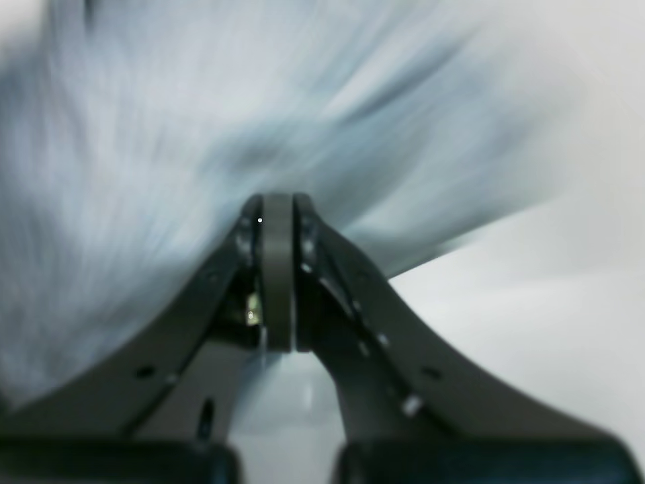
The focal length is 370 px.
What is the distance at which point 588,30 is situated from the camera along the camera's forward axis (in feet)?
0.485

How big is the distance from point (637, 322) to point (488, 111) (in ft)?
0.300

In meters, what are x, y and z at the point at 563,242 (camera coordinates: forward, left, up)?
(0.135, -0.086, 0.000)

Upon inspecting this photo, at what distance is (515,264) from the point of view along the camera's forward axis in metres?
0.134

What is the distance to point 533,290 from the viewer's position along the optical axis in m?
0.133

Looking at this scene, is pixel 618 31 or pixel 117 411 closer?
pixel 117 411

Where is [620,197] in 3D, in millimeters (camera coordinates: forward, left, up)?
(136, -108, 16)

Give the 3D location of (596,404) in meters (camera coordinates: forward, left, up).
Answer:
(0.125, -0.092, -0.054)

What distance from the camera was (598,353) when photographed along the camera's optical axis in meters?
0.128

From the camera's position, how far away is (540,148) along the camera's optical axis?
14.2cm

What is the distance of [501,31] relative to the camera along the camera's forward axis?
0.153m

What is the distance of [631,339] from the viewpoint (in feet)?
0.421

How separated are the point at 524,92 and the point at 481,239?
63mm

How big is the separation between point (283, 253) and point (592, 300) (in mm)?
113

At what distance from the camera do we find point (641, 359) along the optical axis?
5.01 inches

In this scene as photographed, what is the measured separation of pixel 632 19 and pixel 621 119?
43mm

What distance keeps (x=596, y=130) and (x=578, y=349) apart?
81 mm

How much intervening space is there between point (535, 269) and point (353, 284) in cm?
8.8

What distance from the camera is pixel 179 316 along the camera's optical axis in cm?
6.9

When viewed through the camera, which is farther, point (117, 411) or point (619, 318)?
point (619, 318)
